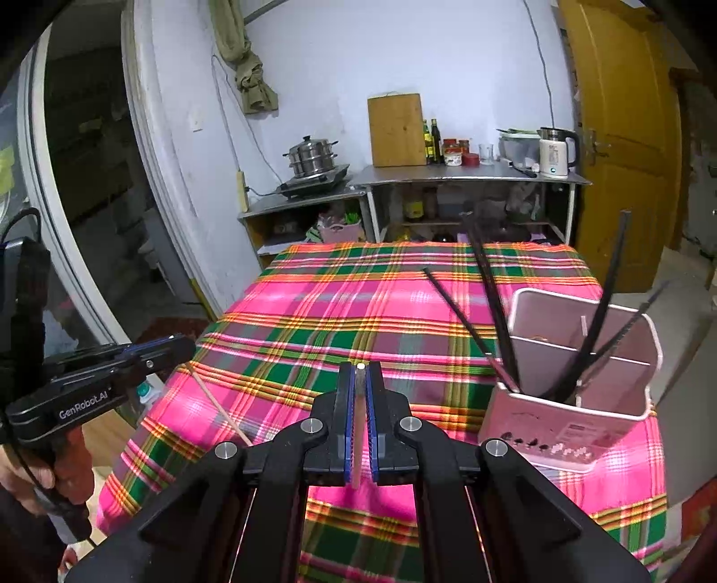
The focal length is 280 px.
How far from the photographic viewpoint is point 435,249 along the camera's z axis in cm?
58.1

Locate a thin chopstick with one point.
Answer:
(357, 440)

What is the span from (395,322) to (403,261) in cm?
19.8

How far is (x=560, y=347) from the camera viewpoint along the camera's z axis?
0.175 m

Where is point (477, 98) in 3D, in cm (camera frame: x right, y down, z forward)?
(67.5, -112.2, 111.7)

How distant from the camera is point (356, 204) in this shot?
129.2 cm

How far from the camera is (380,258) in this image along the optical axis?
1.957ft

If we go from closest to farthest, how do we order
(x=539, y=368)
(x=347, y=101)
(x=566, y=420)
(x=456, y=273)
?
(x=566, y=420)
(x=539, y=368)
(x=456, y=273)
(x=347, y=101)

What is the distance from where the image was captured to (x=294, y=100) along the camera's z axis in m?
1.355

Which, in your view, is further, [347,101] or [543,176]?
[347,101]

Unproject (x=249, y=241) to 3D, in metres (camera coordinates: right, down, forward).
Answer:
(-0.622, -0.349, 1.500)

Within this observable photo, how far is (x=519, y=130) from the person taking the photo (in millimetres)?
1032

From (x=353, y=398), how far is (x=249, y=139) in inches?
68.24

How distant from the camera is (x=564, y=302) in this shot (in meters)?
0.196

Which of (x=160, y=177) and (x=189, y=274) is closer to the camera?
(x=160, y=177)

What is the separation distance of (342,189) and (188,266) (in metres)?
0.918

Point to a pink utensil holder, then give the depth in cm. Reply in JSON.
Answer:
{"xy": [560, 426], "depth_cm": 15.9}

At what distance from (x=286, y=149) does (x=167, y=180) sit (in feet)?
2.760

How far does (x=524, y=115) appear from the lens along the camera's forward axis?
1083 millimetres
